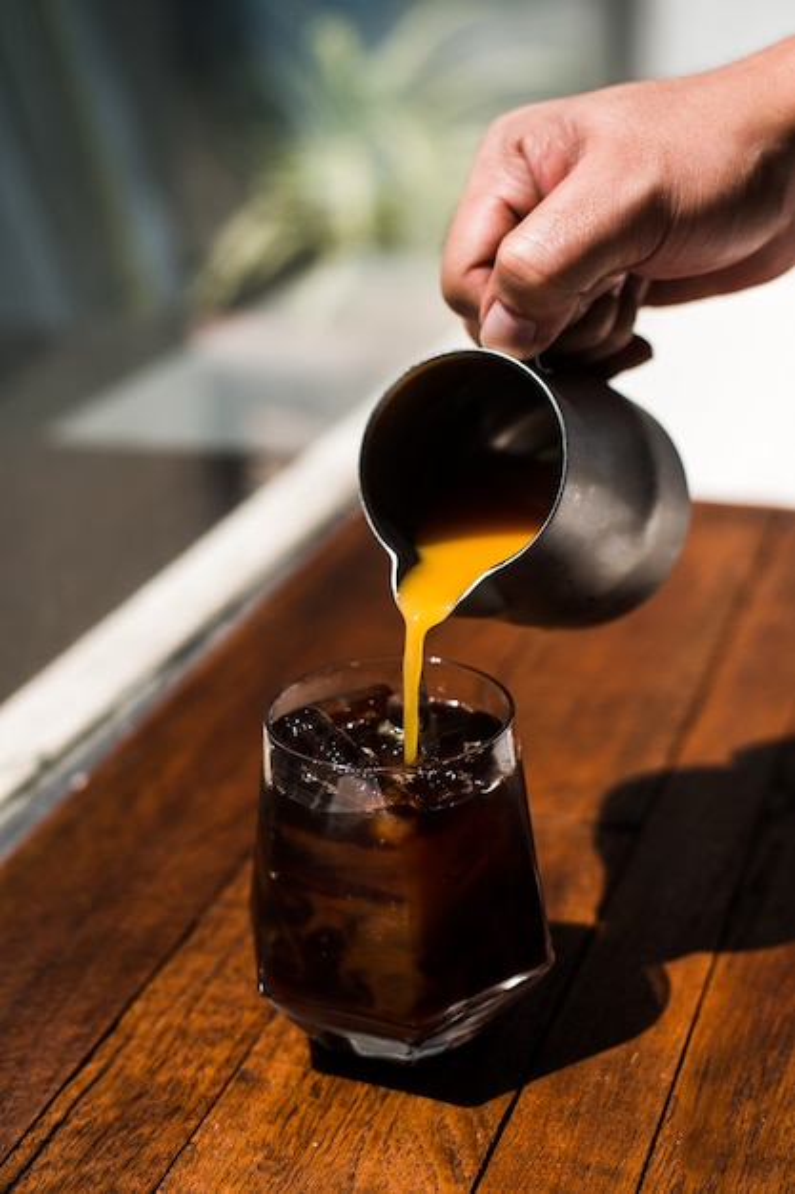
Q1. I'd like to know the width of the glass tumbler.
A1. around 7.2 cm

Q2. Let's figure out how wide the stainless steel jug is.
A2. around 7.5 cm

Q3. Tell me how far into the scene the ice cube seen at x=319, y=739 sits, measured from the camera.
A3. around 64.3 cm

